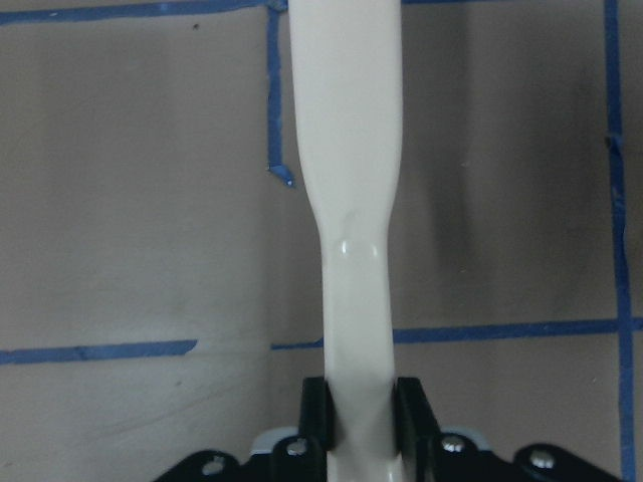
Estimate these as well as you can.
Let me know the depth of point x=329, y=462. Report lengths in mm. 151mm
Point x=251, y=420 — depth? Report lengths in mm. 329mm
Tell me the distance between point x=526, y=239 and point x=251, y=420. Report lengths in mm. 233mm
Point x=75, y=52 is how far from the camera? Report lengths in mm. 333mm
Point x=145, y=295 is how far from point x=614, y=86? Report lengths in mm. 368mm
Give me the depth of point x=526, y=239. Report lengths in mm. 332mm
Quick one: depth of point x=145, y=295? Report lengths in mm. 331mm
